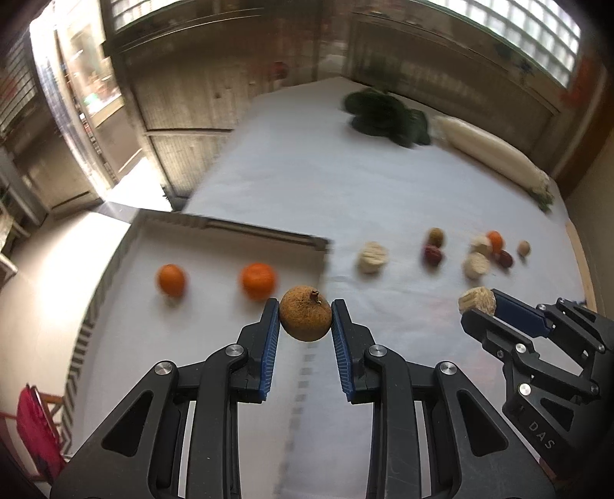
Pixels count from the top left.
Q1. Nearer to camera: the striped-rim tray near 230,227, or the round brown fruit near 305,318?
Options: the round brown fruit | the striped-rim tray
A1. the round brown fruit

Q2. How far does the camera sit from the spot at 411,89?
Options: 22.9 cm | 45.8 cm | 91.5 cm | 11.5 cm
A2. 45.8 cm

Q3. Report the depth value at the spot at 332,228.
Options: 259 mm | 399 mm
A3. 259 mm

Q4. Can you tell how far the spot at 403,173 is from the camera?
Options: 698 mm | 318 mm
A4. 318 mm

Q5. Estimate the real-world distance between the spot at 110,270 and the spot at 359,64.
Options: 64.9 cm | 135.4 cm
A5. 64.9 cm

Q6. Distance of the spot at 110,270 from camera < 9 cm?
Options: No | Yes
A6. No

